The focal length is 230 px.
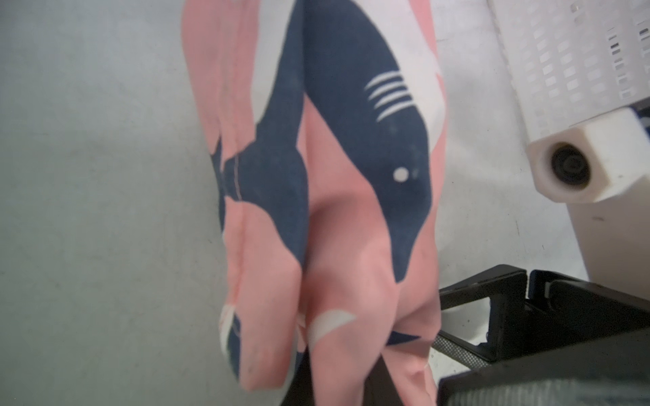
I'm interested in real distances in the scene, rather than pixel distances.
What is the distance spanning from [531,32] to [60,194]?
1.167 feet

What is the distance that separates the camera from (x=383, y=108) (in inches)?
2.23

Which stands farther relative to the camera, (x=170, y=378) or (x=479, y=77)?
(x=479, y=77)

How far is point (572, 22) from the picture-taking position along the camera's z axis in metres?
0.194

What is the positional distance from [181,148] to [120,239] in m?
0.037

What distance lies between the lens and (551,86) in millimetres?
218

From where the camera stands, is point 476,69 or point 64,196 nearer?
point 64,196

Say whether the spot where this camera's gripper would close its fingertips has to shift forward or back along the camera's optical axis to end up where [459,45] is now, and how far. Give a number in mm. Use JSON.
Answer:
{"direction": "forward", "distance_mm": 97}

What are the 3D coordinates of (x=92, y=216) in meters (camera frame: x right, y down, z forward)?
(-0.079, 0.005, 0.076)

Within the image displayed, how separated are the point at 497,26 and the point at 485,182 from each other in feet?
0.538

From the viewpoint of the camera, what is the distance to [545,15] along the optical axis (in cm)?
21.0

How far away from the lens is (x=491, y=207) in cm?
19.1

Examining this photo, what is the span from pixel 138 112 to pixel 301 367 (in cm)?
10.1

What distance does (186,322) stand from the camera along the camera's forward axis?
0.283 feet

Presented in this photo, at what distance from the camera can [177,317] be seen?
0.279ft

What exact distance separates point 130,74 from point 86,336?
0.085 meters

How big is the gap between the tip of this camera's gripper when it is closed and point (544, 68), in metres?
0.298

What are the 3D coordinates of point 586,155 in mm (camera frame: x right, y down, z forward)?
(80, -14, 70)

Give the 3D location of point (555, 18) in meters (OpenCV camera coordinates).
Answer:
(0.204, -0.156, 0.204)

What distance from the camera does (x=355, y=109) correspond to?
0.057 meters

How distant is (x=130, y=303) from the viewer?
0.258 feet

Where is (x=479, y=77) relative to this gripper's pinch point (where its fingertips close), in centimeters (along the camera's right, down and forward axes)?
(13.4, -15.5, 10.8)

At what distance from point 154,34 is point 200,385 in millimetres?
128

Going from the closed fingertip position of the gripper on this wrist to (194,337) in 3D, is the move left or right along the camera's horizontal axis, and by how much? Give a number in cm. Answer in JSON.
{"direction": "left", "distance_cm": 5.2}

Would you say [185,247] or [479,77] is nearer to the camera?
[185,247]
